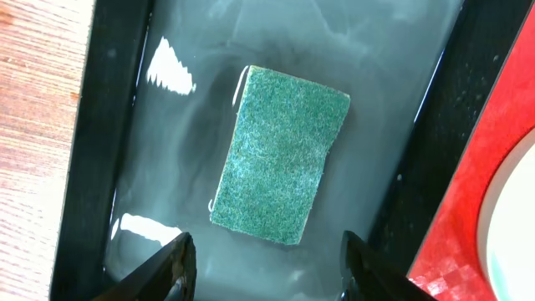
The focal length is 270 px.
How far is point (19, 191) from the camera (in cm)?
17.9
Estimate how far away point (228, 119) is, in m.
0.167
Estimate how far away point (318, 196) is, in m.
0.177
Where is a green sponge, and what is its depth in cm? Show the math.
Position in the image: (292, 112)
Endpoints: (256, 236), (301, 80)
Apparent size = sqrt((301 - 256)^2 + (236 - 80)^2) = 162 px
Actual size: about 8.9 cm
Distance = focal length * actual size / apparent size = 270 * 8.9 / 162 = 14.8 cm
